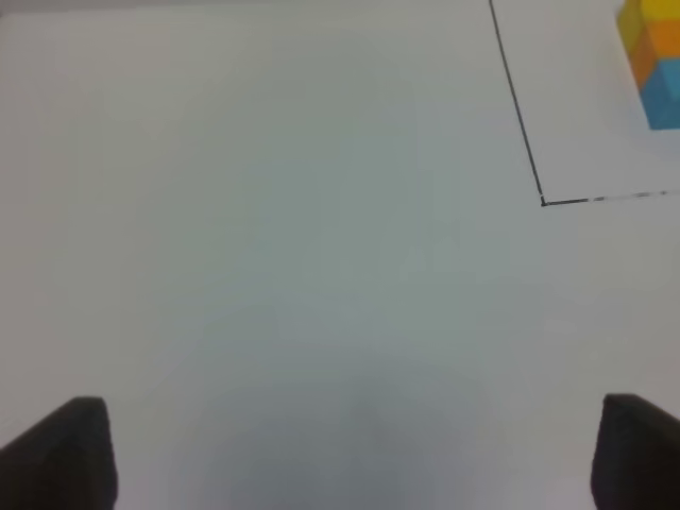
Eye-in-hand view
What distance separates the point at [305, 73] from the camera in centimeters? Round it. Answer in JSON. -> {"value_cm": 55}
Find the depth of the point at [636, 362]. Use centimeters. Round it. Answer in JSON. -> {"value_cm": 44}
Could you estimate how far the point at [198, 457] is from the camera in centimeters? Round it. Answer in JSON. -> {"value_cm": 41}
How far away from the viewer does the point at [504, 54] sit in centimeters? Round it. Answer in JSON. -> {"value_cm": 56}
